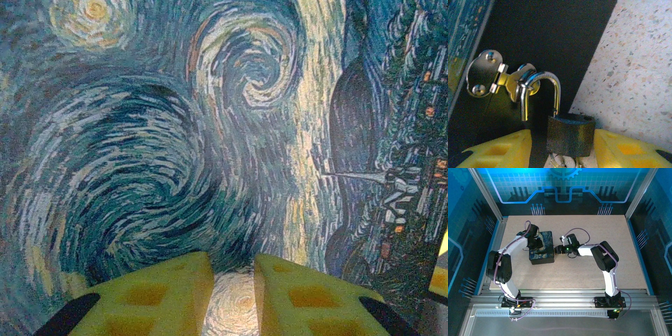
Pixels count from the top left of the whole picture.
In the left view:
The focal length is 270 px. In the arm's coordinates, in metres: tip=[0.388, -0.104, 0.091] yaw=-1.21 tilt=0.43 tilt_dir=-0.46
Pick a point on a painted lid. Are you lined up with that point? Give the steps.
Painted lid: pixel (176, 140)
Going straight down, the gripper lands at: (227, 267)
Offset right in the picture: about -0.016 m
Offset up in the picture: about 0.045 m
Picture right, in the arm's axes = (cos(yaw), sin(yaw)) = (cos(-1.21), sin(-1.21)) = (0.353, -0.936)
Picture up, in the arm's axes = (-sin(yaw), cos(yaw)) = (0.936, 0.353)
Move = offset right * picture right + offset up * picture up = -0.016 * (0.353, -0.936) + 0.045 * (0.936, 0.353) = (0.036, 0.031) m
Target = tip + move = (0.388, -0.104) + (0.036, 0.031) = (0.424, -0.073) m
Length of the move = sqrt(0.036^2 + 0.031^2) = 0.048 m
Lined up (within 0.02 m)? 0.048 >= 0.02, so no
